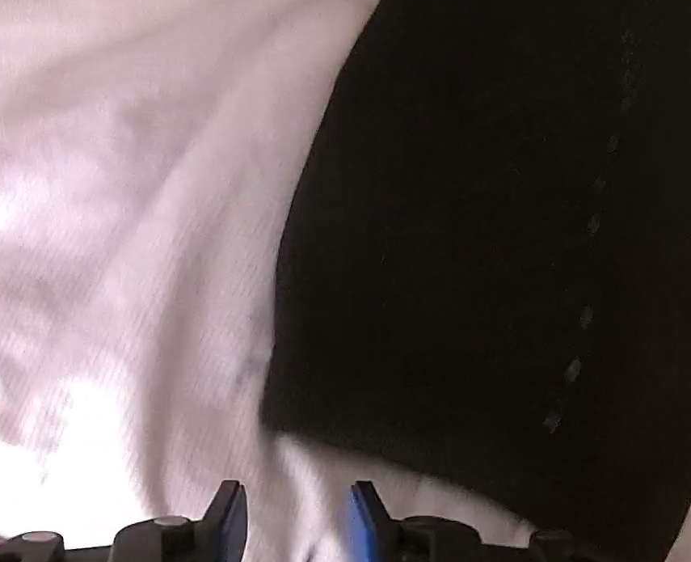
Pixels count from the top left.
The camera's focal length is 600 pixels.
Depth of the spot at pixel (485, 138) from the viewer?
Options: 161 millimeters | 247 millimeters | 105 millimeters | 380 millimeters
380 millimeters
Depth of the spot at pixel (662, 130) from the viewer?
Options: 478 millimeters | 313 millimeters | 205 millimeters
478 millimeters
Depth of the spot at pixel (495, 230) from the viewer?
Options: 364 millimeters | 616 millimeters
364 millimeters
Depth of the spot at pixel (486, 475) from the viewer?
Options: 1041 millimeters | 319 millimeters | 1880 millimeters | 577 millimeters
319 millimeters
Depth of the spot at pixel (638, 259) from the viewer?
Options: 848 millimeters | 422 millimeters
422 millimeters
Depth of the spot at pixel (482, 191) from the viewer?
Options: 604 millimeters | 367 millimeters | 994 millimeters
367 millimeters
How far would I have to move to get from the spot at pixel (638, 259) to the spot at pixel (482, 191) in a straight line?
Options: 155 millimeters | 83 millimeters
155 millimeters
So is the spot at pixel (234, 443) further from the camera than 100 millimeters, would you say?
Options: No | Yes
Yes
